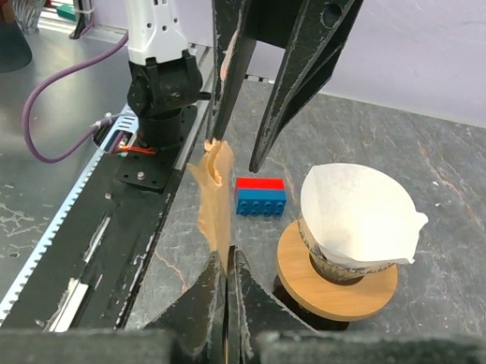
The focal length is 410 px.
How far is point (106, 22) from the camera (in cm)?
82.1
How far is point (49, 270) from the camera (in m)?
0.458
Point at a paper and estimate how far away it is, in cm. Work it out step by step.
Location: (364, 221)
Endpoints: (302, 216), (425, 216)
Span in pixels = 425 − 302 = 123 px
Actual span ≈ 10.1 cm
Distance from the camera = focal length × actual span ÷ span in pixels = 410 × 10.1 ÷ 123 = 33.7 cm
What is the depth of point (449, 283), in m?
0.512
